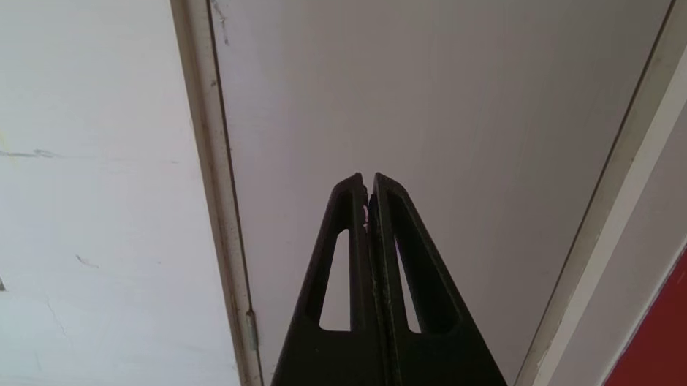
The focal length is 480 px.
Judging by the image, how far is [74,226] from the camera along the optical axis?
74.1cm

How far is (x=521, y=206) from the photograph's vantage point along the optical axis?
691mm

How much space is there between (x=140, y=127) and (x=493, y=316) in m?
0.638

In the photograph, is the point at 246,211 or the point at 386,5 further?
the point at 246,211

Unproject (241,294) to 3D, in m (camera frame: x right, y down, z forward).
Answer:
(-0.183, 0.183, 0.847)

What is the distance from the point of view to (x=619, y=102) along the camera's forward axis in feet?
1.946

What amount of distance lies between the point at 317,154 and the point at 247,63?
15.3 centimetres

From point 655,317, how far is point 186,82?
73.9 cm

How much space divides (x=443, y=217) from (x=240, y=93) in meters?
0.338

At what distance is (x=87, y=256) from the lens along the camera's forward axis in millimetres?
776

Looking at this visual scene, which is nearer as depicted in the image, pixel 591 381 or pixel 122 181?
pixel 122 181

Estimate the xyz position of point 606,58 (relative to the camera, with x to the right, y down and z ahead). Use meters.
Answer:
(0.302, -0.154, 0.564)

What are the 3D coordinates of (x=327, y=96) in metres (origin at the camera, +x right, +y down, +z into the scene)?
(-0.020, -0.123, 0.614)

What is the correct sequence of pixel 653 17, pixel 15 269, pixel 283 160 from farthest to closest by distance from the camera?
1. pixel 15 269
2. pixel 283 160
3. pixel 653 17

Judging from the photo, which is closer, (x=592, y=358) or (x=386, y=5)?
(x=386, y=5)

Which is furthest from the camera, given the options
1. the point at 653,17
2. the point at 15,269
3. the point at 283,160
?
the point at 15,269

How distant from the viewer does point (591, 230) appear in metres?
0.707

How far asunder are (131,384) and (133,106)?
681 mm

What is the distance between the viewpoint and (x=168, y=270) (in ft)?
2.557

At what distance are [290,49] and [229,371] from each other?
2.161 ft

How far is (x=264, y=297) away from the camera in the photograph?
84.6 cm

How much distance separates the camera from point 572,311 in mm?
783

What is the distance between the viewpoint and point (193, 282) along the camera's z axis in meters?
0.794
